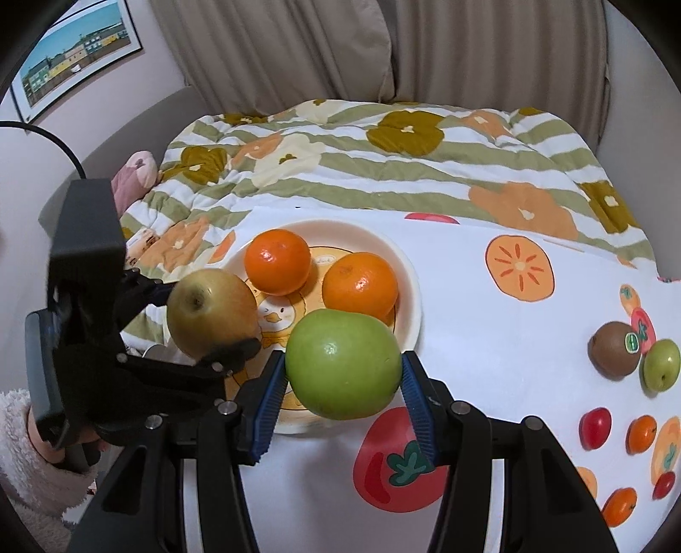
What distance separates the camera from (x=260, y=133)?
38.11 inches

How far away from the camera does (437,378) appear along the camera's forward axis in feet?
0.594

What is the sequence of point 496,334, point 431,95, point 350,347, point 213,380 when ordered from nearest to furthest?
point 350,347
point 213,380
point 496,334
point 431,95

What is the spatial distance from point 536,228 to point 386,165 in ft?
1.385

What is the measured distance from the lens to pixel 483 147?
55.9 centimetres

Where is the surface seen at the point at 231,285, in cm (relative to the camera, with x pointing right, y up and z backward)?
(-7.8, 0.4, -17.5)

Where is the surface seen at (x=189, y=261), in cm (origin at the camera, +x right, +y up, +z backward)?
(-40.4, 7.9, -60.9)

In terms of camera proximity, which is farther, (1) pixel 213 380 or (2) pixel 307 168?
(2) pixel 307 168

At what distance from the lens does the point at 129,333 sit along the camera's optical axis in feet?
1.778

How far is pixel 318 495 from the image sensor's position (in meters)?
0.147

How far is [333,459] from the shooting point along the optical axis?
0.533 feet

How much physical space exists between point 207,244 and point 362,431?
2.111ft

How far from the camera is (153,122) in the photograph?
80.4cm

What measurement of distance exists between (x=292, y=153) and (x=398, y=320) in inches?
30.37

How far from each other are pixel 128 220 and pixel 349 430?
95.3 centimetres

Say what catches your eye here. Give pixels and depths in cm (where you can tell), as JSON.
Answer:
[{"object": "green apple", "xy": [344, 364], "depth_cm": 9.6}, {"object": "small green fruit", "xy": [661, 365]}, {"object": "kiwi", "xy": [614, 350]}]

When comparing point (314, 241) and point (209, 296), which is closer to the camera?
point (209, 296)

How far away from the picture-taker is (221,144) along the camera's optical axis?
0.889 m
